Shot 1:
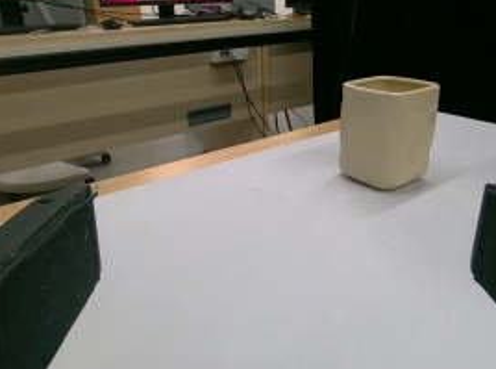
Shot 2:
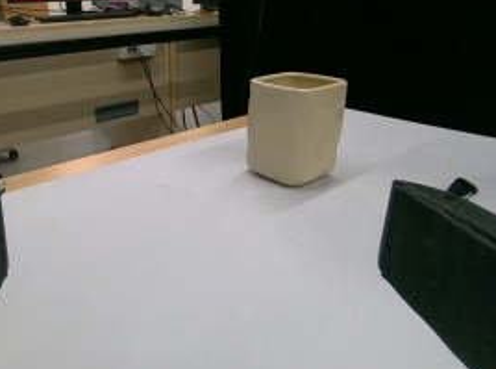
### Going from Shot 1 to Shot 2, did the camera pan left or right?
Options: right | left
right

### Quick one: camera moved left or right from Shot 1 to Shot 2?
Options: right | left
right

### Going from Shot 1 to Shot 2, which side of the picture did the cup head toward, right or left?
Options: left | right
left

